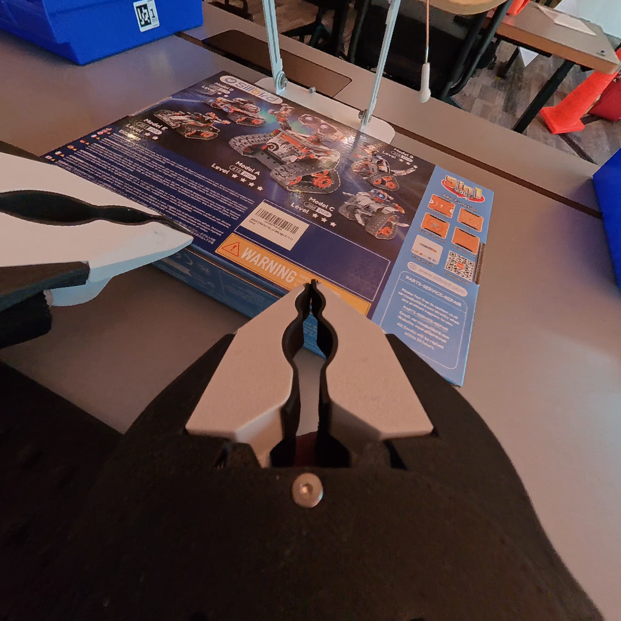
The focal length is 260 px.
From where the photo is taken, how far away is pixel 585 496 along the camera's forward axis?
18.9 centimetres

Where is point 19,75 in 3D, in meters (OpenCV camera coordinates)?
(-0.359, -0.290, 0.322)

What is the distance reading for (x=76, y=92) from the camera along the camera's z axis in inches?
12.73

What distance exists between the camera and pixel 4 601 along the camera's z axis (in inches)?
4.36

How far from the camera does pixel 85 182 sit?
0.13 metres

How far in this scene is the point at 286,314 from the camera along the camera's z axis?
0.348ft

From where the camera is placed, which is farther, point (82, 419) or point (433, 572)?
point (82, 419)

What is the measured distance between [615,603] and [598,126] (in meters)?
4.09

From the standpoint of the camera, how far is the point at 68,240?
0.356 feet

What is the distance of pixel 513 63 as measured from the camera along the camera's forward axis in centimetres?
307.2

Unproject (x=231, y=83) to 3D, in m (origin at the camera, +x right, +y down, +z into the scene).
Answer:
(-0.084, -0.241, 0.277)

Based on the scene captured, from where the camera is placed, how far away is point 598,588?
16.3 cm

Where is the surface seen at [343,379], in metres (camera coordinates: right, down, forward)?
(0.010, 0.021, 0.078)

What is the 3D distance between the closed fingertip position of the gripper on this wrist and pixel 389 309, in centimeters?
5.6

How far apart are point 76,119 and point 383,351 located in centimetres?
42.9

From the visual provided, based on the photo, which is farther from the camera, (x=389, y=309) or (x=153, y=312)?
(x=153, y=312)

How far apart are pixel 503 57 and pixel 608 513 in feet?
15.14

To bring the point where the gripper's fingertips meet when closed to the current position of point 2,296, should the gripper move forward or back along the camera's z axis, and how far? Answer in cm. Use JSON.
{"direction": "back", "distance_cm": 6.5}

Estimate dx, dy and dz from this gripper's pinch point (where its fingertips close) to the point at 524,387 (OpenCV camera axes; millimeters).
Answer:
(184, 81, 72)

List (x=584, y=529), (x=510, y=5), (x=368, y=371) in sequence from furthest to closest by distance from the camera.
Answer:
(x=510, y=5) → (x=584, y=529) → (x=368, y=371)

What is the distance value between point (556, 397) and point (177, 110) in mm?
420

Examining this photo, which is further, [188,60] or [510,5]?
[510,5]

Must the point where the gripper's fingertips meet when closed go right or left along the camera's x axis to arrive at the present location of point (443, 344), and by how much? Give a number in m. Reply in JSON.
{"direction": "right", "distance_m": 0.083}

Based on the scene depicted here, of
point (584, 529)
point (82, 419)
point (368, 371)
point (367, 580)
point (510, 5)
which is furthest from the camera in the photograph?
point (510, 5)

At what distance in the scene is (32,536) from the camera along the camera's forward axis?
0.400 ft

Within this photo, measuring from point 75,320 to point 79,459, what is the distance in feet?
0.34

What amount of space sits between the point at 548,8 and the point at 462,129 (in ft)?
5.88
